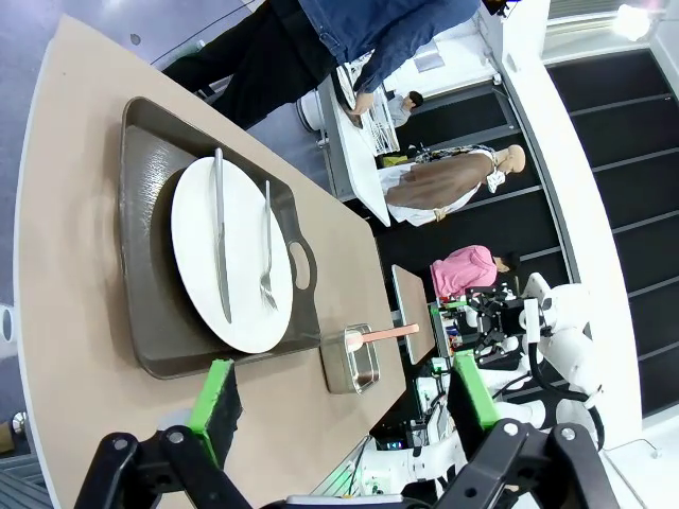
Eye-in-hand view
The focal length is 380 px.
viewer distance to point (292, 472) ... 483 millimetres
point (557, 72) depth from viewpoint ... 3846 millimetres
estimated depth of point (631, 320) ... 3426 millimetres
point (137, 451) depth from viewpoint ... 87 millimetres
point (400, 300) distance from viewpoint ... 2197 millimetres
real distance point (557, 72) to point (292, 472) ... 5091 millimetres
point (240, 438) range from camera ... 407 millimetres
